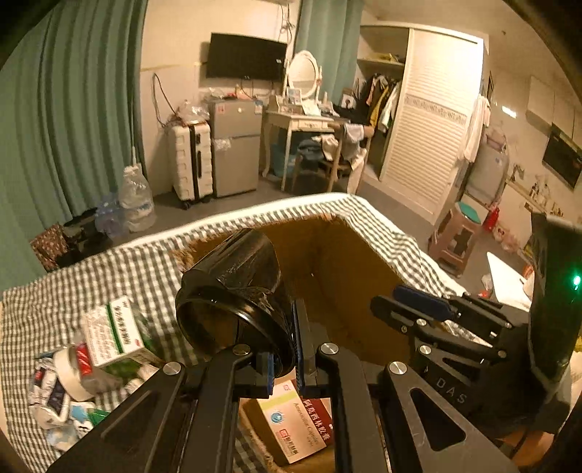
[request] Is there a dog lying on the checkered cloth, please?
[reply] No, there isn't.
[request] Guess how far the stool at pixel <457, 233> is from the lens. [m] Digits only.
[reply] 1.27
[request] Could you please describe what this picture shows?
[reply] A black robotic gripper is holding a dark, shiny object over an open cardboard box on a checkered cloth, with assorted packages to the left and a furnished room behind.
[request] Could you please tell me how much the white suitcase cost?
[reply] I'm sorry, but the photo doesn't show what the suitcase cost.
